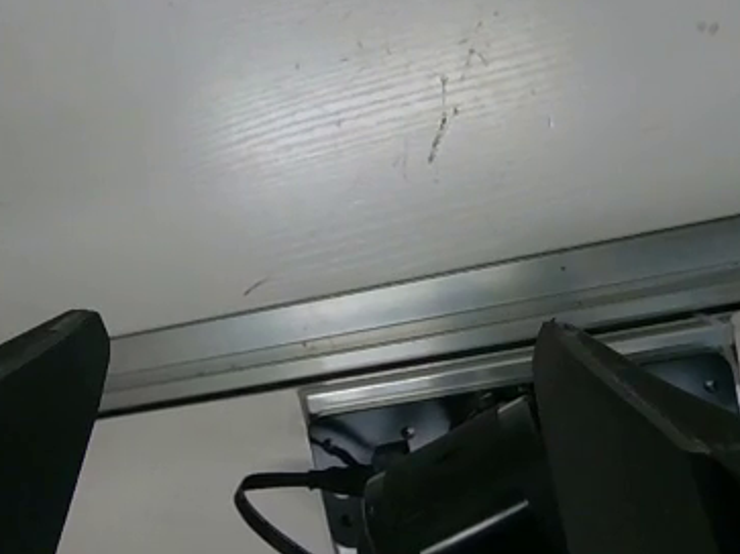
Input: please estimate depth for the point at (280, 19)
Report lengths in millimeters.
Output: 380 mm
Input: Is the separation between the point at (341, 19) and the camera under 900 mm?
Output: yes
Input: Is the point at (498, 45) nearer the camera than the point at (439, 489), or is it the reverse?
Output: the point at (439, 489)
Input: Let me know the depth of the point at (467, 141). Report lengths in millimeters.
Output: 374 mm
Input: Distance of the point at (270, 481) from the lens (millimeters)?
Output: 397 mm
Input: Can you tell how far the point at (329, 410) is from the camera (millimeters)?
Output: 399 mm
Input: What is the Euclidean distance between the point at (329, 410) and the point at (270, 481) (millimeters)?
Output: 45 mm
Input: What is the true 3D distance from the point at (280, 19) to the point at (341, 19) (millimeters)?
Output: 30 mm
